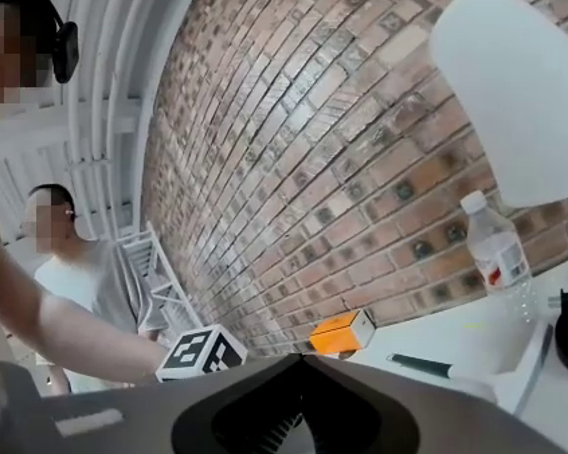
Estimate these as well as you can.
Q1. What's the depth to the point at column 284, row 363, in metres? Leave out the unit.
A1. 0.086

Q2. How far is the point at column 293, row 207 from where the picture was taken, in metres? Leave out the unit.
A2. 0.602

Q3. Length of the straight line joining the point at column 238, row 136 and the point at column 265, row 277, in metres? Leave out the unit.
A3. 0.526

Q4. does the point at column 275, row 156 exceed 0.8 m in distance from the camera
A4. nope

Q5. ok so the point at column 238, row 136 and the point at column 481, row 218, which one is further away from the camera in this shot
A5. point at column 238, row 136

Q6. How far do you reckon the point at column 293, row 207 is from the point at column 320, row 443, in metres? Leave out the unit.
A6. 0.561

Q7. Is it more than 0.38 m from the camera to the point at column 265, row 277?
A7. yep

